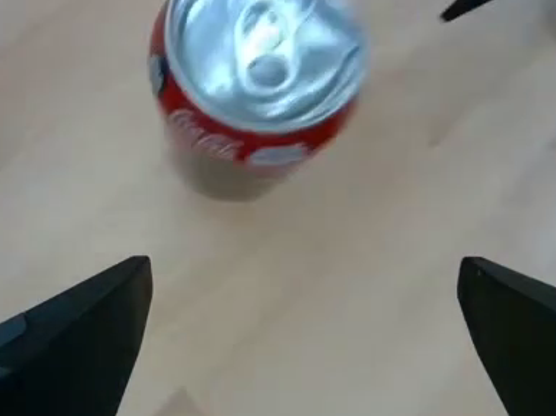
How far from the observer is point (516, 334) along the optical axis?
0.087m

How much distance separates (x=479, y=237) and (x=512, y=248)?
0.070ft

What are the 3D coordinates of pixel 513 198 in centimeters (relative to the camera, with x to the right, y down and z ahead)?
(13.6, -0.6, 27.2)

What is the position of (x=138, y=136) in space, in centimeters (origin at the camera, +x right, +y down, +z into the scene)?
(-7.3, -3.7, 23.8)

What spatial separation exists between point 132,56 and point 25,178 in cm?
8.4

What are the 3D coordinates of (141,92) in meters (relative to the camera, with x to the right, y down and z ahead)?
(-0.072, -0.061, 0.240)

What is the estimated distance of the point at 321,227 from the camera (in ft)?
0.824

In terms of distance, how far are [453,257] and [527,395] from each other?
0.186m

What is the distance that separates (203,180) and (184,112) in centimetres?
11.4

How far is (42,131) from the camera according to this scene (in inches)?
9.06

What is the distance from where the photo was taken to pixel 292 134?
128mm

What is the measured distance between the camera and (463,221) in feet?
0.872

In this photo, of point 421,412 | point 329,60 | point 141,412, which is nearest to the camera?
point 329,60

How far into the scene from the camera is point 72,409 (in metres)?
0.072

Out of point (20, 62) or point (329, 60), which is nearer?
point (329, 60)

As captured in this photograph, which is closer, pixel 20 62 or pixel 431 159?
pixel 20 62

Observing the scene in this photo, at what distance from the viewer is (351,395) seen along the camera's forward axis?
247 millimetres

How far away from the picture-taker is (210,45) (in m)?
0.123

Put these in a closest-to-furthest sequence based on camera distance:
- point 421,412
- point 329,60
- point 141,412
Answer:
point 329,60, point 141,412, point 421,412

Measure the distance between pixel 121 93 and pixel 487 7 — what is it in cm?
22.1

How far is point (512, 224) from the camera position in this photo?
0.271m

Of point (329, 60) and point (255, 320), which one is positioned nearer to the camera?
point (329, 60)

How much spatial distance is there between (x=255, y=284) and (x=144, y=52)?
0.447ft
